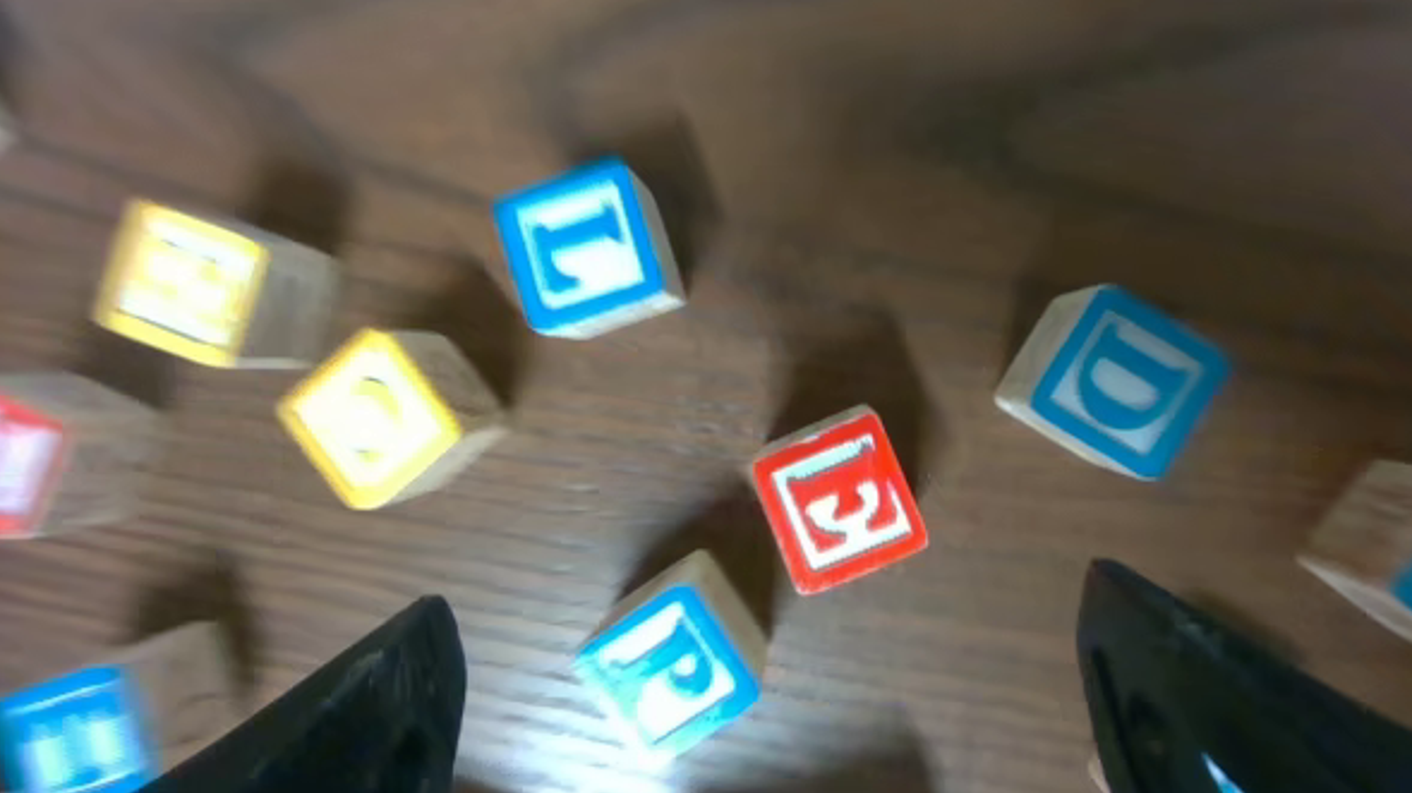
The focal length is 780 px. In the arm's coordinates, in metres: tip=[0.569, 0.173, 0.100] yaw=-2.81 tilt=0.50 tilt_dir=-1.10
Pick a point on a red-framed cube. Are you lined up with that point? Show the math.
Red-framed cube: at (830, 482)
Spot straight below the gripper: (771, 553)
Offset right in the picture ≈ 0.012 m
Offset up in the picture ≈ 0.015 m
Picture right, in the arm's axes = (cos(yaw), sin(yaw)) = (cos(-2.81), sin(-2.81)) = (-0.946, -0.326)
Picture up, in the arm's axes = (-sin(yaw), cos(yaw)) = (0.326, -0.946)
Move = offset right · picture right + offset up · picture up = 0.012 · (-0.946, -0.326) + 0.015 · (0.326, -0.946) = (-0.006, -0.018) m
Goal = tip + move = (0.569, 0.173) + (-0.006, -0.018) = (0.563, 0.155) m
Length of the move = √((-0.006)² + (-0.018)²) = 0.019 m
Lined up (within 0.02 m)? 0.019 < 0.02, so yes
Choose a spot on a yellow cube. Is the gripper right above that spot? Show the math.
Yellow cube: at (394, 415)
Spot straight below the gripper: (771, 553)
Offset right in the picture ≈ -0.083 m
Offset up in the picture ≈ 0.027 m
Picture right, in the arm's axes = (cos(yaw), sin(yaw)) = (cos(-2.81), sin(-2.81)) = (-0.946, -0.326)
Picture up, in the arm's axes = (-sin(yaw), cos(yaw)) = (0.326, -0.946)
Move = offset right · picture right + offset up · picture up = -0.083 · (-0.946, -0.326) + 0.027 · (0.326, -0.946) = (0.087, 0.002) m
Goal = tip + move = (0.569, 0.173) + (0.087, 0.002) = (0.656, 0.175) m
Length of the move = √(0.087² + 0.002²) = 0.087 m
Lined up (within 0.02 m)? 0.087 ≥ 0.02, so no
